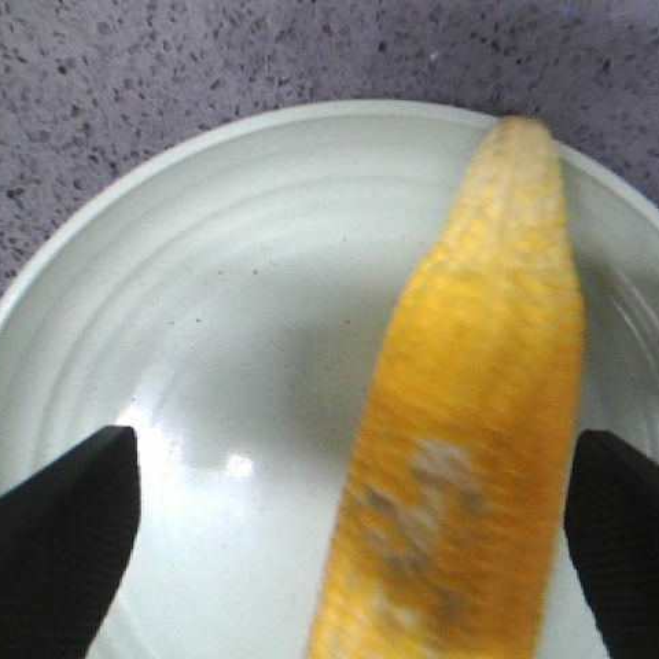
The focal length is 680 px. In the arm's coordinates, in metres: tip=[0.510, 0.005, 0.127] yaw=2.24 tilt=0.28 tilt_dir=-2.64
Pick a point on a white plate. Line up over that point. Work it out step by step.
White plate: at (206, 309)
Where the gripper would land: (360, 458)
Offset right in the image ≈ -0.038 m
Offset up in the image ≈ 0.024 m
Image right, in the arm's axes = (cos(yaw), sin(yaw)) = (cos(2.24), sin(2.24)) = (-0.620, 0.784)
Image up, in the arm's axes = (-sin(yaw), cos(yaw)) = (-0.784, -0.620)
Move = offset right · image right + offset up · image up = -0.038 · (-0.620, 0.784) + 0.024 · (-0.784, -0.620) = (0.005, -0.045) m
Target = tip + move = (0.510, 0.005) + (0.005, -0.045) = (0.515, -0.040) m
Length of the move = √(0.005² + (-0.045)²) = 0.045 m
Lined up before moving (within 0.02 m)? 0.045 ≥ 0.02, so no
